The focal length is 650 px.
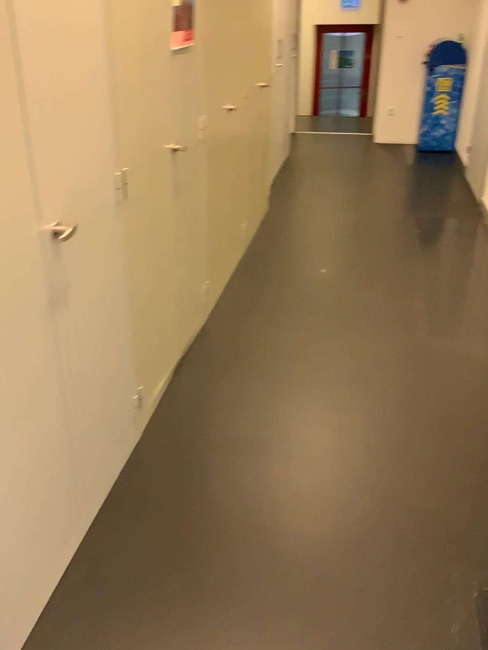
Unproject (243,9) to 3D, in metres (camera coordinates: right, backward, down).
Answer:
(0.00, -3.62, -1.78)

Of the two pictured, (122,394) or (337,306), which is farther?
(337,306)

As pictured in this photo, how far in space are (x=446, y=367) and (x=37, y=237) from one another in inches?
78.2

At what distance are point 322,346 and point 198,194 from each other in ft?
2.98

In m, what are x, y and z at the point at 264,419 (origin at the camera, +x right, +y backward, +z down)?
(0.08, -2.52, 0.36)

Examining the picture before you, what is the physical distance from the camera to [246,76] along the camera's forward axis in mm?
3883

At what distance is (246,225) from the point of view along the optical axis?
4.24 meters

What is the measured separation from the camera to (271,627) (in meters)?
1.69

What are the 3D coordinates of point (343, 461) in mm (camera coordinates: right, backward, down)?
(351, -2291, 481)

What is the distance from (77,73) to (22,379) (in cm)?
77

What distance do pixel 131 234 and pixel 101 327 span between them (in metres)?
0.36

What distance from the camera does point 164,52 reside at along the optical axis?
89.6 inches

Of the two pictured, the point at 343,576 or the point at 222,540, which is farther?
the point at 222,540

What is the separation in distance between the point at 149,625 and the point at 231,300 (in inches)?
78.6

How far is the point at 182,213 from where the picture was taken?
8.95 ft

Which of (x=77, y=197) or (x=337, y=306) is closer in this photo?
(x=77, y=197)

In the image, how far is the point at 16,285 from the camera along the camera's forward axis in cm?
143

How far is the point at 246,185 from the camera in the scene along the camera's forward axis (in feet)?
13.6

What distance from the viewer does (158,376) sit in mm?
2634

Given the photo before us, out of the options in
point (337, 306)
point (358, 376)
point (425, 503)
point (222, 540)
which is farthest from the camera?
point (337, 306)

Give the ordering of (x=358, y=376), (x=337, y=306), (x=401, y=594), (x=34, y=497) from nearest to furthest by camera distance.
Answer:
(x=34, y=497) → (x=401, y=594) → (x=358, y=376) → (x=337, y=306)

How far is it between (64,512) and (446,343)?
1.97m

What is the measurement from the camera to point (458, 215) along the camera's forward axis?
16.3 ft
